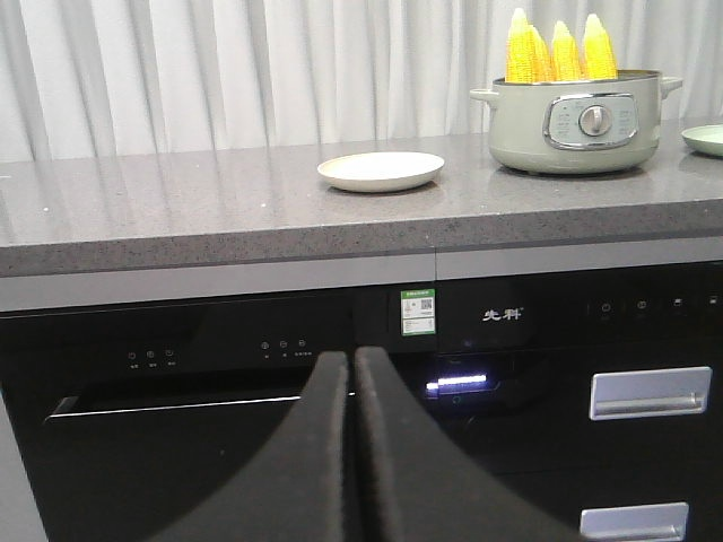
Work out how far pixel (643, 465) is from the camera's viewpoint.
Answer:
It's roughly 82.9 centimetres from the lens.
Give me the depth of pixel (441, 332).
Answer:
Around 75.0 centimetres.
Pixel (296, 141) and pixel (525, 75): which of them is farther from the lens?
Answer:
I think pixel (296, 141).
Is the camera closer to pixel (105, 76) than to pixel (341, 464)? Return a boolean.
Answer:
False
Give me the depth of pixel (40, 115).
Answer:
127.4 centimetres or so.
